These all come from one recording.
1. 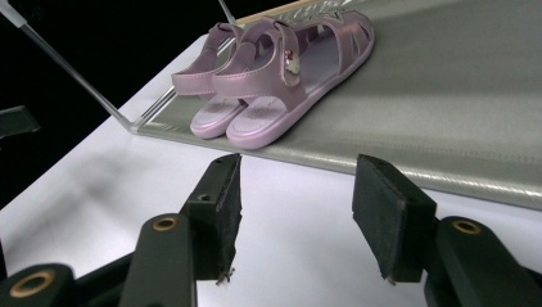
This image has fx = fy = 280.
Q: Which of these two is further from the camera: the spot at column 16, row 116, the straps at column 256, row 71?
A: spot at column 16, row 116
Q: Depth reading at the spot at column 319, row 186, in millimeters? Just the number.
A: 176
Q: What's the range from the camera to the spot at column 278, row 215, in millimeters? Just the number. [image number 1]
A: 176
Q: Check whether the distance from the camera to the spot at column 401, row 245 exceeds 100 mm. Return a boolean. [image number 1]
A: false
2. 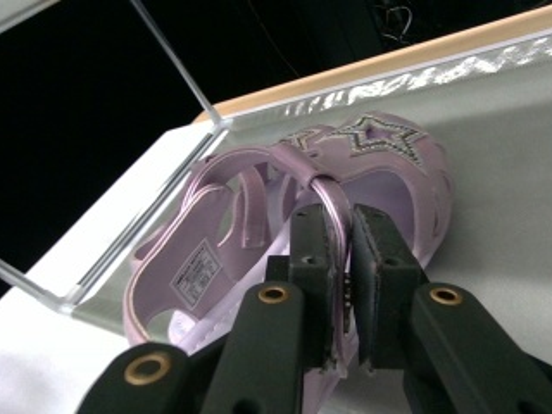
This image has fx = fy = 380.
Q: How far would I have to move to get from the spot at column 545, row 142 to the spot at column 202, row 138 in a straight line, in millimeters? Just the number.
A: 351
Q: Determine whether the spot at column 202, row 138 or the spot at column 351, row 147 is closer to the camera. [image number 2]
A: spot at column 351, row 147
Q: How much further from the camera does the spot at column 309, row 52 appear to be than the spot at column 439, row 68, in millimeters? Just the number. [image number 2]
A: 1394
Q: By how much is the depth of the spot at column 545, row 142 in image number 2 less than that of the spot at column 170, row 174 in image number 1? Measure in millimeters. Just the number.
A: 91
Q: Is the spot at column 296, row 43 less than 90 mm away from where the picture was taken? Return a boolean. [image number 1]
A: false
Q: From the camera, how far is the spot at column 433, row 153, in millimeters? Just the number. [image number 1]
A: 150
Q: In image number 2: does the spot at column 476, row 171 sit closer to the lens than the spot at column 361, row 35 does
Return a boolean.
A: true
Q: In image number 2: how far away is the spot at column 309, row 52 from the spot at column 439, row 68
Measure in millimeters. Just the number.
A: 1512
